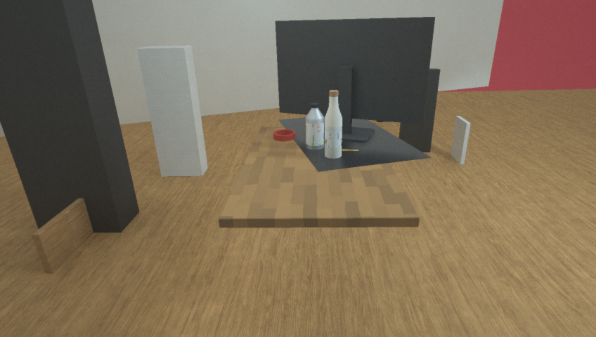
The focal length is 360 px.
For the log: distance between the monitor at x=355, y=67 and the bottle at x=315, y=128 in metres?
Roughly 0.30 metres.
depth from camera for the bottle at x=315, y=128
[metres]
Roughly 1.32 metres.
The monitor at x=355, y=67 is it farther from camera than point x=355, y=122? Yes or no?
No.
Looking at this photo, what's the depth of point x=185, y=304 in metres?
Roughly 1.61 metres.
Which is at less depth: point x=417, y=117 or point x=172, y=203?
Point x=417, y=117.
